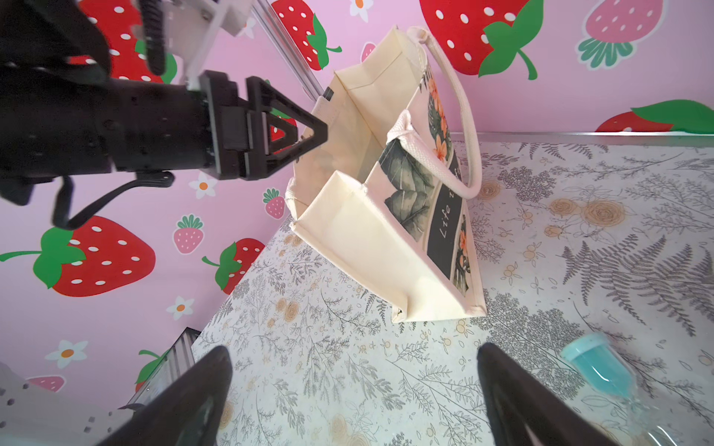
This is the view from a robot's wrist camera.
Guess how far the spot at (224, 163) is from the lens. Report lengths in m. 0.178 meters
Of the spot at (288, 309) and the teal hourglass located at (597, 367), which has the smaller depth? the teal hourglass located at (597, 367)
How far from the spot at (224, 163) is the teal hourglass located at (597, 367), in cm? 36.2 centimeters
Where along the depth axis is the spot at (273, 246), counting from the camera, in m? 0.700 meters
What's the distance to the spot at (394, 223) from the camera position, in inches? 8.8 inches
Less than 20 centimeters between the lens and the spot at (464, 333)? no
